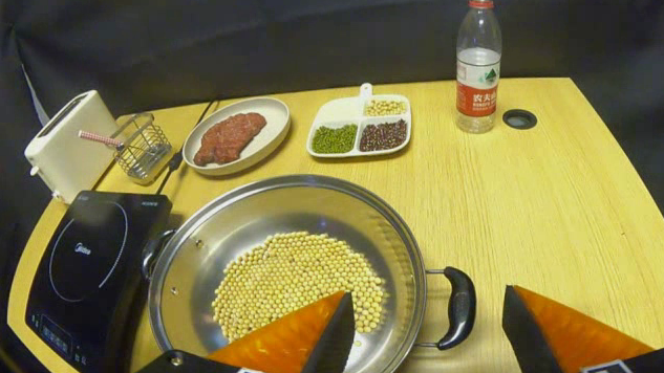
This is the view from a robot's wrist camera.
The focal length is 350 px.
> For my depth test, please say which of pixel column 147, row 151 and pixel column 434, row 189 is the farther object. Return JSON.
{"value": "pixel column 147, row 151"}
> Tell me how far it is between pixel column 422, row 130 and pixel column 429, row 11. In inches, please. Return JSON.
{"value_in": 9}
> Calculate the distance from pixel column 219, row 244 to pixel column 147, row 151. In inches, please. Return JSON.
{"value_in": 13}
> I need to know which is nearer the camera, pixel column 169, row 256 or pixel column 422, row 130. Return JSON.
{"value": "pixel column 169, row 256"}
